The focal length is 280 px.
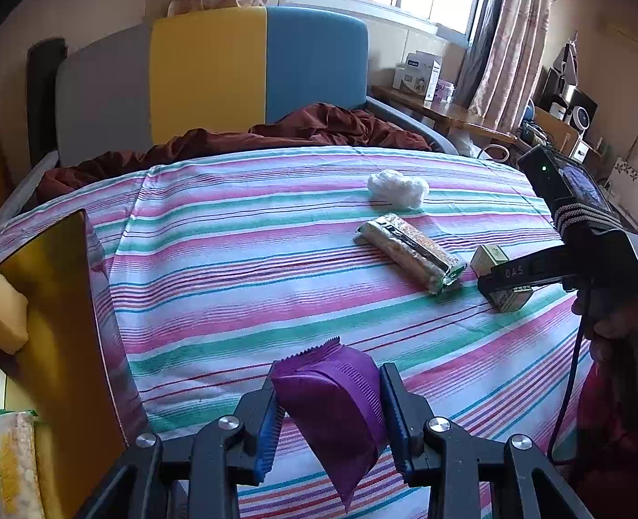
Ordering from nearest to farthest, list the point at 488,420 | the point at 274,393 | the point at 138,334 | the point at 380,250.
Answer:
the point at 274,393, the point at 488,420, the point at 138,334, the point at 380,250

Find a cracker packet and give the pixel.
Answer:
(19, 475)

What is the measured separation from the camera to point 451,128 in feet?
2.88

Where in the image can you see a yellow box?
[58,323]

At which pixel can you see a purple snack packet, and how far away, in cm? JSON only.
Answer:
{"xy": [334, 415], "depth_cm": 8.4}

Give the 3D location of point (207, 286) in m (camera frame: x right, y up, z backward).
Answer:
(-0.092, -0.020, -0.219)

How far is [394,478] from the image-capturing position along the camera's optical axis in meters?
0.12

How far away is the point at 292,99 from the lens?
0.86 metres

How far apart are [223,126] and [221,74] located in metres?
0.18

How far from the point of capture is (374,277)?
0.819 ft

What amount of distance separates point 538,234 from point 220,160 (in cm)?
53.2

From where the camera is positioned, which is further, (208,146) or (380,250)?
(208,146)

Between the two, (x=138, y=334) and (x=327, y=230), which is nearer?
(x=138, y=334)

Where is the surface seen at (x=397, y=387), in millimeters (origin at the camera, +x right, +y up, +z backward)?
(27, -44, -89)

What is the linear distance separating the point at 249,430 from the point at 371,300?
174 millimetres

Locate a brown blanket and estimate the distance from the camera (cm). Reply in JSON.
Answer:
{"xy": [251, 143], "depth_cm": 44.7}

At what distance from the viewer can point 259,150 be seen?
0.44 metres

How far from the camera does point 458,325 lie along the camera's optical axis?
0.709 ft

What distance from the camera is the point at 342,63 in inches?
32.94

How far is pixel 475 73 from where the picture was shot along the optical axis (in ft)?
4.03

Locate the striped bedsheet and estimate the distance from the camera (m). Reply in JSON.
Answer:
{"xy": [251, 267], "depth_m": 0.241}

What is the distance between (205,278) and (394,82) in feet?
4.62
